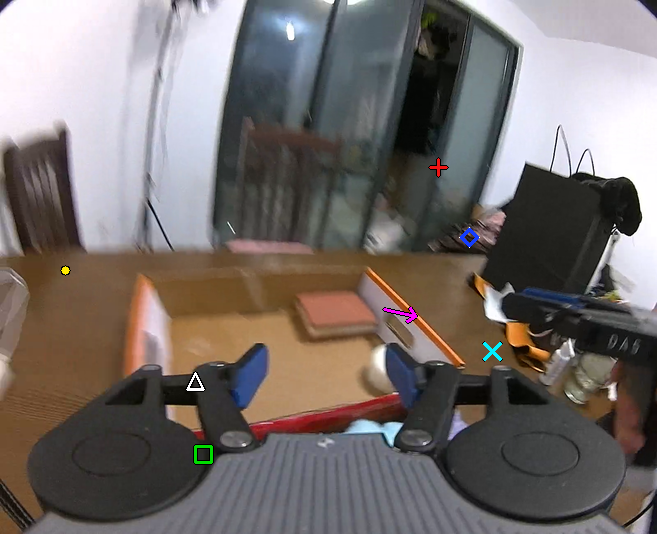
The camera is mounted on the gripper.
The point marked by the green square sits 51 millimetres from the camera.
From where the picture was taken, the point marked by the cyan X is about 462 millimetres away.
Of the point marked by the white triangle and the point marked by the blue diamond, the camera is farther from the point marked by the blue diamond.
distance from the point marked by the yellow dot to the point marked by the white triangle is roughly 534 millimetres
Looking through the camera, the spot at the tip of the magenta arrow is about 379 millimetres away.
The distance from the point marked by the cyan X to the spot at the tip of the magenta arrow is 205 millimetres.
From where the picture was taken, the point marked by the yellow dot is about 402 millimetres away.
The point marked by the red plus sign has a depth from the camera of 2317 millimetres.
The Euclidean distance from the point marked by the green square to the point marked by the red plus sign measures 2622 millimetres.
